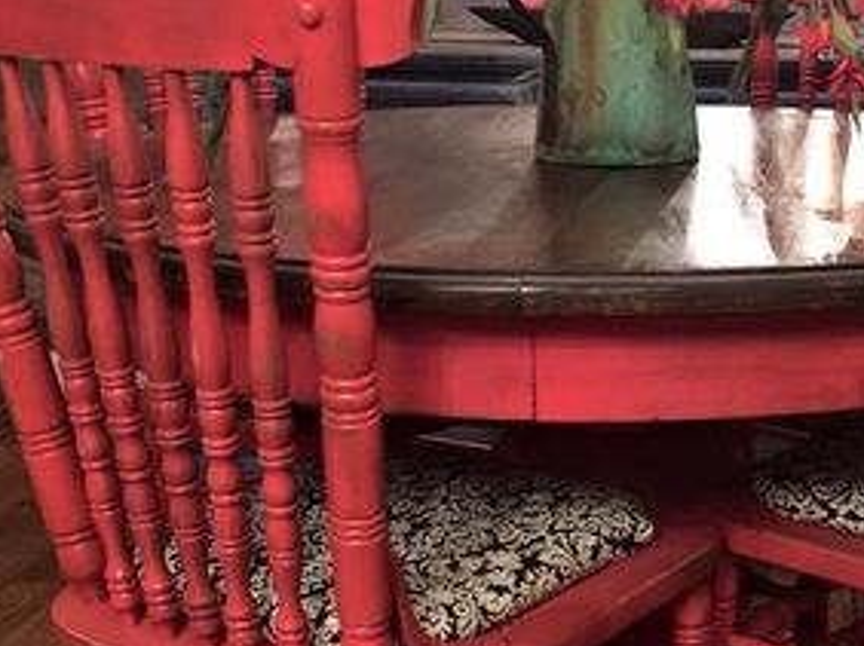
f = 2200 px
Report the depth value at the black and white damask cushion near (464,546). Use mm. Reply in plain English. From the lens, the black and white damask cushion near (464,546) is about 1913mm away.
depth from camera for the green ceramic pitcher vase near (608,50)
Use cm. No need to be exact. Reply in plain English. The camera sees the green ceramic pitcher vase near (608,50) at a depth of 218cm.
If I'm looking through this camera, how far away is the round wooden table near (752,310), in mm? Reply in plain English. In this image, the depth of the round wooden table near (752,310) is roughly 1751mm.
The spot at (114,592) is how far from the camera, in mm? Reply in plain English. From the lens, the spot at (114,592) is about 1837mm away.
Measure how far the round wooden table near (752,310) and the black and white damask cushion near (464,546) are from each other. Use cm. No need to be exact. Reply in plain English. The actual distance between the round wooden table near (752,310) and the black and white damask cushion near (464,546) is close to 36cm.
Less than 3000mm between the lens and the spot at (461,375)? Yep.
